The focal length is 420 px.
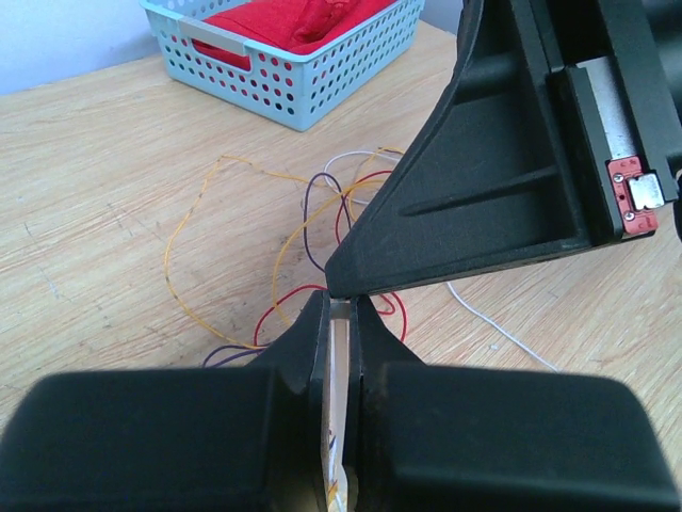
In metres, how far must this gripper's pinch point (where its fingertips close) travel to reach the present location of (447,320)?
0.17

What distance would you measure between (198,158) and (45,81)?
261 millimetres

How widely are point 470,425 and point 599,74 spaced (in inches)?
4.59

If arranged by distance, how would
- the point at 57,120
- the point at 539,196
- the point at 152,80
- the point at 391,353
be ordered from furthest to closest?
the point at 152,80 → the point at 57,120 → the point at 539,196 → the point at 391,353

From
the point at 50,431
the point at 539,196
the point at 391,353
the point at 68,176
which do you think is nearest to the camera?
the point at 50,431

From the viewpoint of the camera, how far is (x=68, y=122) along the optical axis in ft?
1.36

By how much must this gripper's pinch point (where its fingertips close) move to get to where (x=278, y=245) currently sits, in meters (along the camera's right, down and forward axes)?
(-0.043, -0.027, 0.178)

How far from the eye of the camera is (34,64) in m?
0.47

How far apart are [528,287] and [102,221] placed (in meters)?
0.34

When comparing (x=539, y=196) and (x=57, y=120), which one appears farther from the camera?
(x=57, y=120)

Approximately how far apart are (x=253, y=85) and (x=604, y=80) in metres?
0.37

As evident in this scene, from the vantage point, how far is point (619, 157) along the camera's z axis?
10.9 centimetres

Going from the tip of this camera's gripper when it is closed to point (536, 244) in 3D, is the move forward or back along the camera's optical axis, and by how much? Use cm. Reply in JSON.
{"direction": "back", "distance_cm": 2.3}

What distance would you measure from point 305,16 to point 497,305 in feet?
1.32

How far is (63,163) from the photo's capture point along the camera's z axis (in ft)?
1.22

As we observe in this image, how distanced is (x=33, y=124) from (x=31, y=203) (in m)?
0.12

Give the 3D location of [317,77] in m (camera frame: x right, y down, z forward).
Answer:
(-0.023, -0.170, 0.394)

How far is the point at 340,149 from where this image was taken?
41.6cm

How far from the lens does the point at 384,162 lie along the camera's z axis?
408 mm

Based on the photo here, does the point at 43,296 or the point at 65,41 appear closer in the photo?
the point at 43,296

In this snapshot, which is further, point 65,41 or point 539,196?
point 65,41

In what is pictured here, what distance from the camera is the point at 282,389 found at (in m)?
0.04

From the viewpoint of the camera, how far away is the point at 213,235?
0.33m

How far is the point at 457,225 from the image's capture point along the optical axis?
0.439 ft

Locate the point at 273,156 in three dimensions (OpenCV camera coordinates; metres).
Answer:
(-0.066, -0.097, 0.402)

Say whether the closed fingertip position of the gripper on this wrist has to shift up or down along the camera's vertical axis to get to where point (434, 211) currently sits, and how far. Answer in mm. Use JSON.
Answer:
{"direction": "up", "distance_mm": 33}

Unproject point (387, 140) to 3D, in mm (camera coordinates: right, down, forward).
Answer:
(48, -121, 432)
